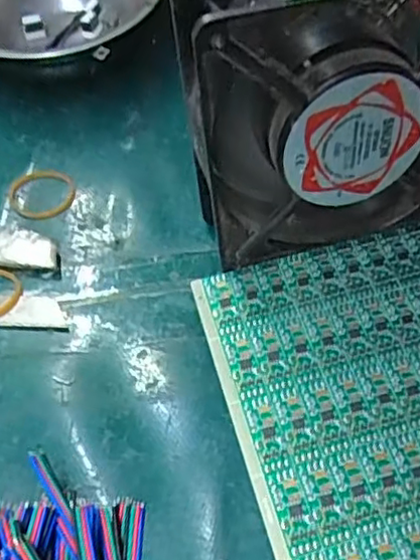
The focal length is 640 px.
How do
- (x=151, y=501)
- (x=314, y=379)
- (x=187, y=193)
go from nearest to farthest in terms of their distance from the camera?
1. (x=151, y=501)
2. (x=314, y=379)
3. (x=187, y=193)

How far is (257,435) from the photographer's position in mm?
243

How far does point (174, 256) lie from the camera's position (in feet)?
1.009

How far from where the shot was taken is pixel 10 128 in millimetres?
377

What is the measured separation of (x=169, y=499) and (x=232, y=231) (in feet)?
0.377

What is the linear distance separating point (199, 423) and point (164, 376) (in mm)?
27

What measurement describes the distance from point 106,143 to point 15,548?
0.729ft

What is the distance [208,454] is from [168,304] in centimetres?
7.6

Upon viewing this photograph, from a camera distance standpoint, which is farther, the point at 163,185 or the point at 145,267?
the point at 163,185

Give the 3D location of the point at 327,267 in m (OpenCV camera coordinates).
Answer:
(0.053, -0.005, 0.289)

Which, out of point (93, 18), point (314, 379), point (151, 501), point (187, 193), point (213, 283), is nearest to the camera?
point (151, 501)

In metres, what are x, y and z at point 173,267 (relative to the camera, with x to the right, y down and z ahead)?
(-0.016, -0.005, 0.303)

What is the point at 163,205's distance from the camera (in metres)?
0.330

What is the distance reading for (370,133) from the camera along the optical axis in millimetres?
254

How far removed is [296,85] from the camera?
9.15 inches

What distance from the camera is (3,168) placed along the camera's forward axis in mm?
358

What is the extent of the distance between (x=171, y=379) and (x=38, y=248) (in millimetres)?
96

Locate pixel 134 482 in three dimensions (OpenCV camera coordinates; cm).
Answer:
(-2.8, 7.5, 23.6)

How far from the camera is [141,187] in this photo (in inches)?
13.36

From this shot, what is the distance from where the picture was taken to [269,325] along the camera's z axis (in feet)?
0.898

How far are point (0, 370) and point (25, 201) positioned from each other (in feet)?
0.329

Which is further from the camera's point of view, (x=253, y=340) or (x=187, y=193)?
(x=187, y=193)

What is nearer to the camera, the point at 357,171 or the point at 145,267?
the point at 357,171
